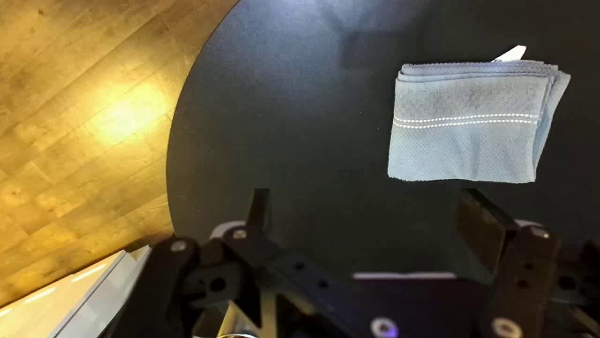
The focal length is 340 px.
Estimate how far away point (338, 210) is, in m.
0.634
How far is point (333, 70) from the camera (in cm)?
51.5
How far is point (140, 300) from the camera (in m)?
0.086
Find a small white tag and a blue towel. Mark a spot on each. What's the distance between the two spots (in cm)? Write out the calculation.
Small white tag: pixel (512, 52), depth ≈ 46.9 cm
Blue towel: pixel (461, 136), depth ≈ 50.0 cm
Offset across the image ≈ 12.4 cm
Depth offset = 50.0 - 46.9 = 3.1 cm
Total distance = sqrt(offset across the image^2 + depth offset^2) = sqrt(12.4^2 + 3.1^2) = 12.8 cm
